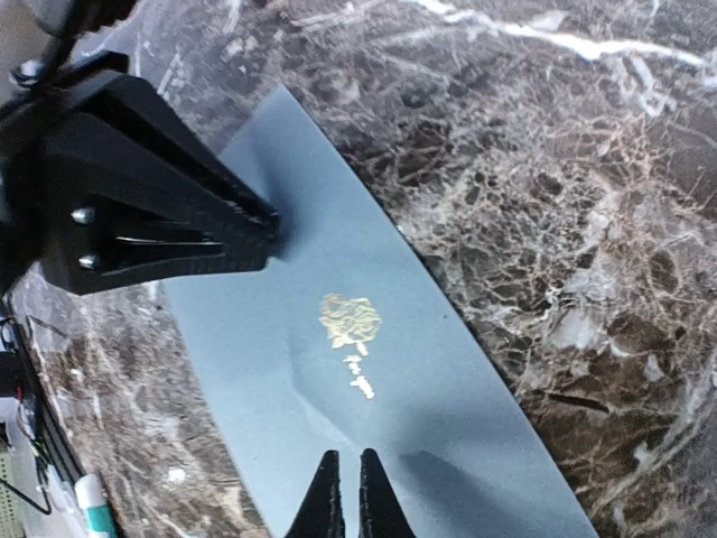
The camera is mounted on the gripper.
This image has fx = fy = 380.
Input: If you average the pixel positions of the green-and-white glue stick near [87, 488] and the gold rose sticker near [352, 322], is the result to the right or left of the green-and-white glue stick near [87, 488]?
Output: right
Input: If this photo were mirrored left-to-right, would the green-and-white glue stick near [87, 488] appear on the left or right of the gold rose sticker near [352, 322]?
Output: right
